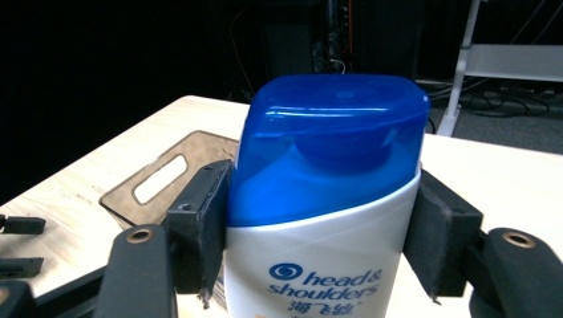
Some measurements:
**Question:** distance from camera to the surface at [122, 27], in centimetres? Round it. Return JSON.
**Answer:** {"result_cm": 96}

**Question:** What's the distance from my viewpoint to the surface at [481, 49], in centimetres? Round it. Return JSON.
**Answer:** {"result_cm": 136}

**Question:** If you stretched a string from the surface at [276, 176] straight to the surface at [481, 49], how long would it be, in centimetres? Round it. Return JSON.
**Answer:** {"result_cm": 169}

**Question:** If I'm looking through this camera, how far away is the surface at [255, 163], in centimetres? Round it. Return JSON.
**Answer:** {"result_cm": 7}

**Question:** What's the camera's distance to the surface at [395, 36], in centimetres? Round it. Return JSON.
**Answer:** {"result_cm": 134}

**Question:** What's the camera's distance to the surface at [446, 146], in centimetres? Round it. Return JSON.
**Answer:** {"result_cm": 41}

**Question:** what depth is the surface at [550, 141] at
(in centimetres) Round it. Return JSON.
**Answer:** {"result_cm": 136}

